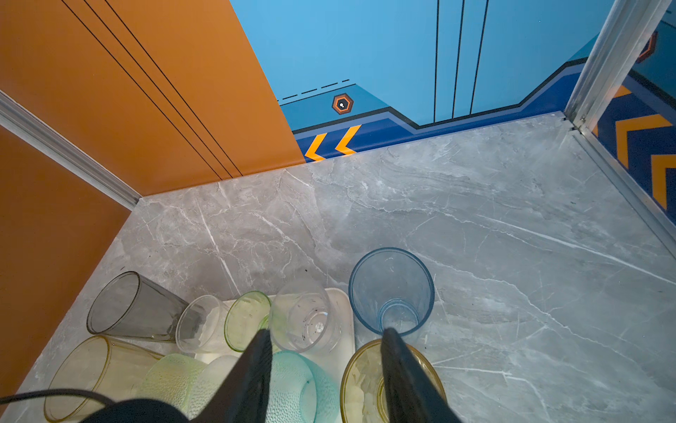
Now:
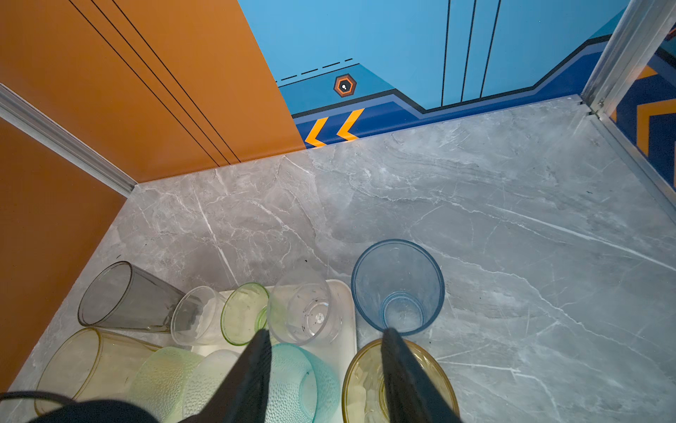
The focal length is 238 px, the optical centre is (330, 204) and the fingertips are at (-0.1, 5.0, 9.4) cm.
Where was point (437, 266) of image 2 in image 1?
[428, 273]
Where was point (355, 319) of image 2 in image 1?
[353, 327]
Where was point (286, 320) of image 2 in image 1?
[287, 328]
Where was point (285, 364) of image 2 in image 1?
[286, 373]
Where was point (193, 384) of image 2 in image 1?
[197, 389]
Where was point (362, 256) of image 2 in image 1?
[358, 264]
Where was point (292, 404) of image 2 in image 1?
[293, 413]
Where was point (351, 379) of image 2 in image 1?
[349, 379]
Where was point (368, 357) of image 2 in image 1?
[365, 358]
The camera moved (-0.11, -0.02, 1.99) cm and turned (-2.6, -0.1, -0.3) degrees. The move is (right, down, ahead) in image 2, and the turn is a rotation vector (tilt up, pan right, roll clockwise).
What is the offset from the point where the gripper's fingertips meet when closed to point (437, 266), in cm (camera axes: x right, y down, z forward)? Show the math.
Match in image 1: (428, 273)
Lens distortion: small, but non-square pixels can throw off triangulation
Estimated depth: about 21.6 cm
Right of the camera: about 9.8 cm
Down from the camera: about 5.3 cm
From the fingertips = (right, down, depth) - fingertips = (9.8, 5.3, 21.6) - (-0.1, 5.0, 9.4) = (9.9, 0.3, 12.2) cm
Between the fingers? no
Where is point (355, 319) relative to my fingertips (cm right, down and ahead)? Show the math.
Match in image 1: (353, 327)
Lens distortion: small
Without the rotation = (353, 327) rotated by (2.6, 0.1, 0.3) degrees = (352, 314)
Disparity in y = 314 - 319 = -5 px, too small to triangulate
Estimated depth: about 33.8 cm
Right of the camera: about 3.6 cm
Down from the camera: about 15.4 cm
From the fingertips = (right, down, depth) - fingertips = (3.6, 15.4, 33.8) - (-0.1, 5.0, 9.4) = (3.7, 10.4, 24.4) cm
Between the fingers? no
